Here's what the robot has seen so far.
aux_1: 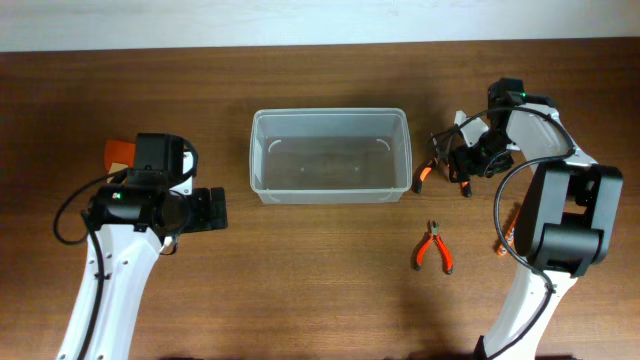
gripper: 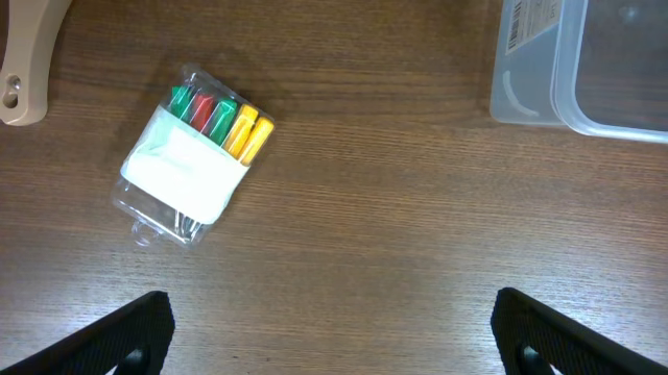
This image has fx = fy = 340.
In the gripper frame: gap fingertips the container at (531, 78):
6.3 inches
